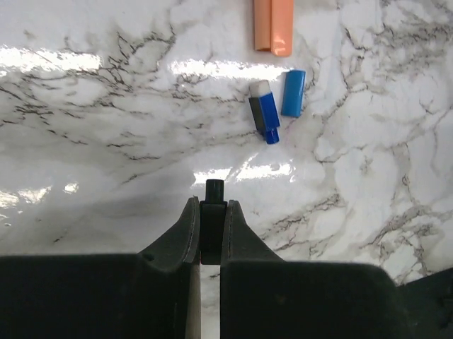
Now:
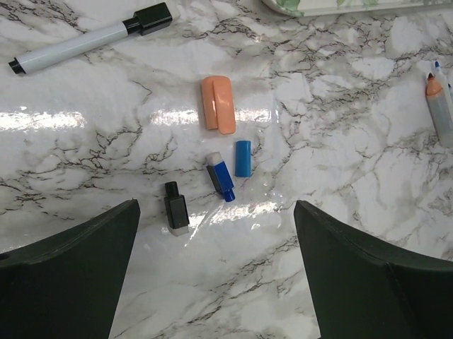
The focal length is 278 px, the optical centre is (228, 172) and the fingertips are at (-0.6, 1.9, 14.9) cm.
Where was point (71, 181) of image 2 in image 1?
[84, 96]
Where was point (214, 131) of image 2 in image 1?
[264, 52]
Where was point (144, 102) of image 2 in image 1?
[181, 2]
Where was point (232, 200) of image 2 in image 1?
[274, 143]
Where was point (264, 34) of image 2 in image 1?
out of view
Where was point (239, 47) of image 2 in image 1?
out of view
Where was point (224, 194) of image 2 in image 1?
[266, 134]
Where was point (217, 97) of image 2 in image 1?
[274, 6]
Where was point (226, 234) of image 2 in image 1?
[263, 182]
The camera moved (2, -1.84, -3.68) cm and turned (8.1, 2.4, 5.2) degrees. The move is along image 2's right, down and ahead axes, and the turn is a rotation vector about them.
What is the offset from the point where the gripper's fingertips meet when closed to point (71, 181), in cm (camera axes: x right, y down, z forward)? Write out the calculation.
Match in image 1: (84, 96)
Lens distortion: small
Without the rotation = (84, 96) rotated by (-8.1, -2.4, -5.2) degrees = (68, 149)
Parallax in y = 149 - 181 = -32 px
Pixels from centre = 149 - 172 = -23 px
Depth = (focal length * move down - pixels from centre * move ahead) / parallax = (278 * (-1.84) - (-23) * (-3.68)) / (-32) = (-511.52 - 84.64) / (-32) = -596.16 / (-32) = 18.6 cm
Right of the camera = (x - centre x) * depth / focal length = (71 - 228) * 18.6 / 278 = -10.5 cm
Down from the camera = (y - centre y) * depth / focal length = (181 - 172) * 18.6 / 278 = 0.6 cm
From the fingertips = (right, down, depth) - fingertips = (-10.5, 0.6, 18.6) - (-0.6, 1.9, 14.9) = (-9.9, -1.3, 3.7) cm
Between the fingers? no
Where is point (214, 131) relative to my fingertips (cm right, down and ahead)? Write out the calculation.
Match in image 1: (264, 52)
Lens distortion: small
Without the rotation = (264, 52) rotated by (-8.1, -2.4, -5.2) degrees = (242, 94)
Parallax in y = 94 - 131 = -37 px
Pixels from centre = 94 - 172 = -78 px
Depth = (focal length * move down - pixels from centre * move ahead) / parallax = (278 * (-1.84) - (-78) * (-3.68)) / (-37) = (-511.52 - 287.04) / (-37) = -798.56 / (-37) = 21.6 cm
Right of the camera = (x - centre x) * depth / focal length = (214 - 228) * 21.6 / 278 = -1.1 cm
Down from the camera = (y - centre y) * depth / focal length = (131 - 172) * 21.6 / 278 = -3.2 cm
From the fingertips = (right, down, depth) - fingertips = (-1.1, -3.2, 21.6) - (-0.6, 1.9, 14.9) = (-0.5, -5.1, 6.7) cm
Between the fingers? no
